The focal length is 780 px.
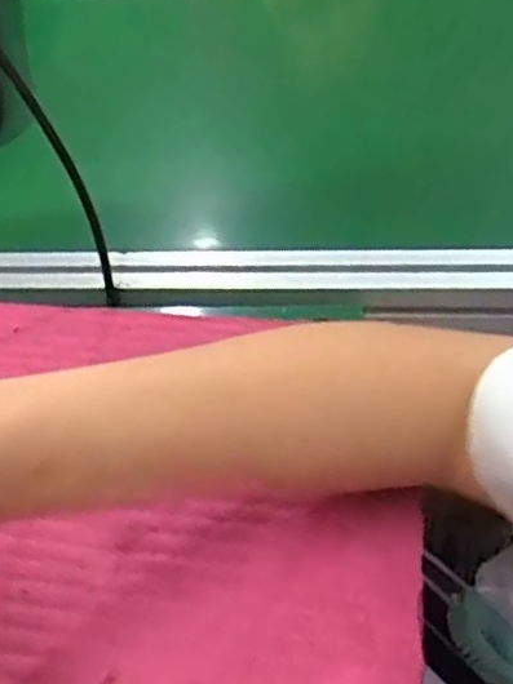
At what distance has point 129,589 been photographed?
36.6 cm

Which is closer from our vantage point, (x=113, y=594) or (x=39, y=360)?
(x=113, y=594)

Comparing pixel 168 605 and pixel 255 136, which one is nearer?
pixel 168 605

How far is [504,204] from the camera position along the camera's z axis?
144.7 cm

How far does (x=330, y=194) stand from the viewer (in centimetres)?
152.5

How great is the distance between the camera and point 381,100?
1259 millimetres

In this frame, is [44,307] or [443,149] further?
[443,149]

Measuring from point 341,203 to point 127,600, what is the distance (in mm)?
1256

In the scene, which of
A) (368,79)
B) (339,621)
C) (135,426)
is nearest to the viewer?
(135,426)

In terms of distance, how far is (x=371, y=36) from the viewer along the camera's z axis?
1110 millimetres

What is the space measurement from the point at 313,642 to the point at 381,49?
984 mm

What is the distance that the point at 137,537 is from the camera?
383 millimetres

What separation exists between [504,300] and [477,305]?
17 millimetres

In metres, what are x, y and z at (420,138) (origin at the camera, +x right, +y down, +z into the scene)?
(0.285, -0.354, 1.326)

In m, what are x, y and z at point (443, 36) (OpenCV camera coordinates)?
(0.266, -0.432, 1.062)

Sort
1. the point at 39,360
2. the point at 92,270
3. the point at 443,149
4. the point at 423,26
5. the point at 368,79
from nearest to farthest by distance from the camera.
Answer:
the point at 39,360
the point at 92,270
the point at 423,26
the point at 368,79
the point at 443,149

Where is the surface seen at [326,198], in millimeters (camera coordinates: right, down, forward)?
(139, -289, 1534)

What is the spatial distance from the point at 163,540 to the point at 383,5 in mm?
890

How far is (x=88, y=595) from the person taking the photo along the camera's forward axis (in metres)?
0.366

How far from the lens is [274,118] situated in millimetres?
1374

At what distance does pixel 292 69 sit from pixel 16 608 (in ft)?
3.468

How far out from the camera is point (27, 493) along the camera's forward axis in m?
0.263

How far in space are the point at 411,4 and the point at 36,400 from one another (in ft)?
3.089
